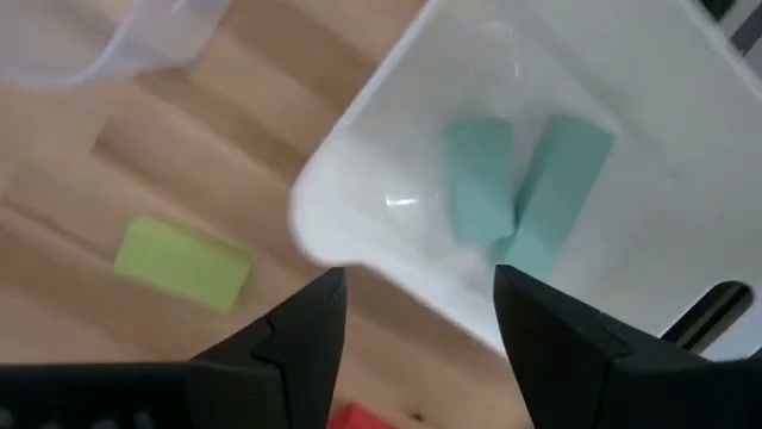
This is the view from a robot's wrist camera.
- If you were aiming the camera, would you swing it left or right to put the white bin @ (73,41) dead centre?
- Left
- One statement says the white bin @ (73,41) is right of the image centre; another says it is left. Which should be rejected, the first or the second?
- The first
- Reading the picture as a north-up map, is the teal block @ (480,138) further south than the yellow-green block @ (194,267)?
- No
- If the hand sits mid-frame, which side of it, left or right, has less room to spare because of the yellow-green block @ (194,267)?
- Left
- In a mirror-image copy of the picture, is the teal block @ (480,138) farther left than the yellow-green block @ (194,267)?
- Yes
